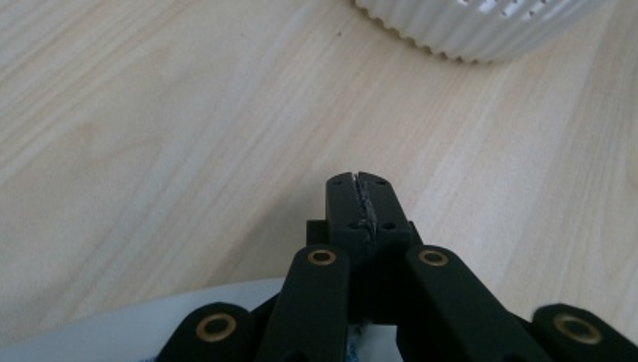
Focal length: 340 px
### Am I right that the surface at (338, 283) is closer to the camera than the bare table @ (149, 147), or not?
Yes.

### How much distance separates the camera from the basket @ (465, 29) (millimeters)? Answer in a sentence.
The estimated depth of the basket @ (465, 29) from the camera is 123 mm.

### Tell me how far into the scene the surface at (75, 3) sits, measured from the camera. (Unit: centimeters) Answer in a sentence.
The surface at (75, 3) is at a depth of 12.9 cm.

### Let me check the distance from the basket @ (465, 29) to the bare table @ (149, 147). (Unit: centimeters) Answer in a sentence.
A straight line from the basket @ (465, 29) to the bare table @ (149, 147) would be 12.0 cm long.

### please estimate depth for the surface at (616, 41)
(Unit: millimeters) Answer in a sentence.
Along the camera's viewing axis, the surface at (616, 41) is 165 mm out.

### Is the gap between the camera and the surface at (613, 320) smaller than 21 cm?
Yes.

